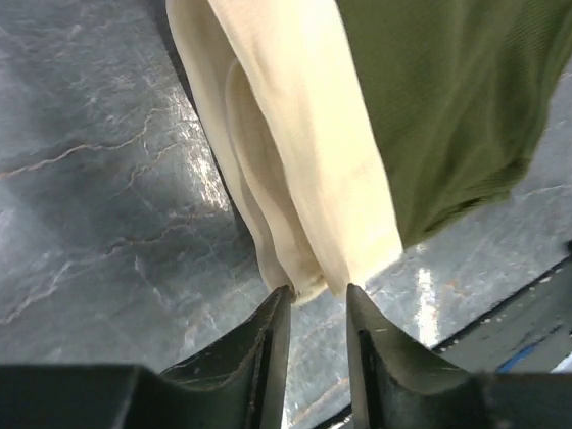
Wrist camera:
For the fingertips to be even with the ribbed green cloth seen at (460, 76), the arm must advance 8.8 cm.
The horizontal offset in the image from the tool tip to the ribbed green cloth is 6.3 cm to the right.
